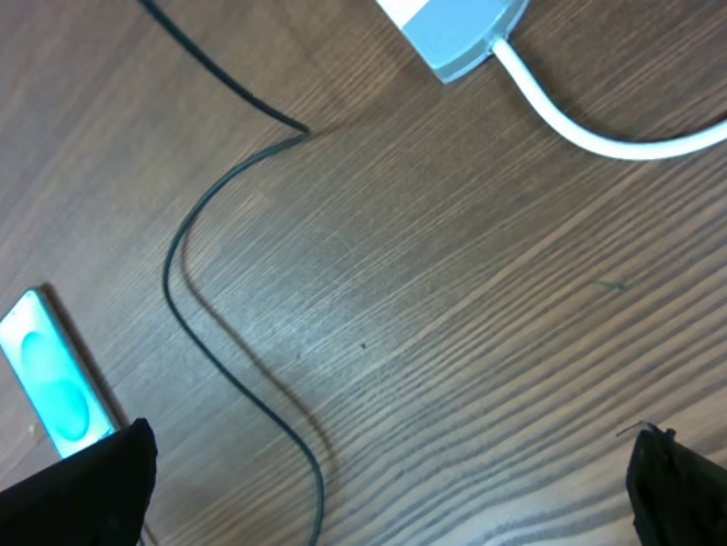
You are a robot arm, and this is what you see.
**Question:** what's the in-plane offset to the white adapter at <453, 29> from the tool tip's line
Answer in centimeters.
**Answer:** right 2.8 cm; up 7.9 cm

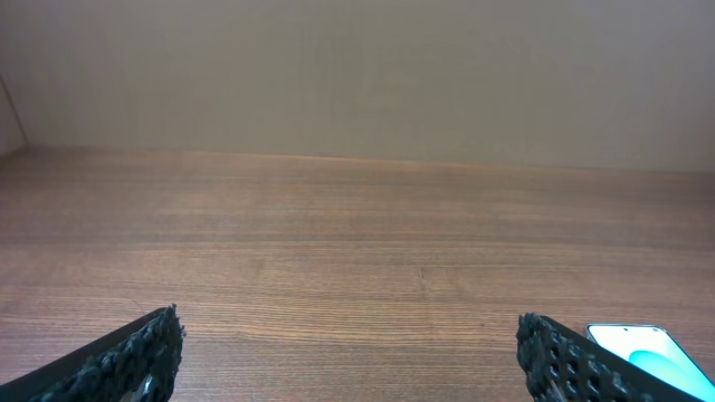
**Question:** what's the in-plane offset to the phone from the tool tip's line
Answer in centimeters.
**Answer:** right 24.3 cm; down 17.2 cm

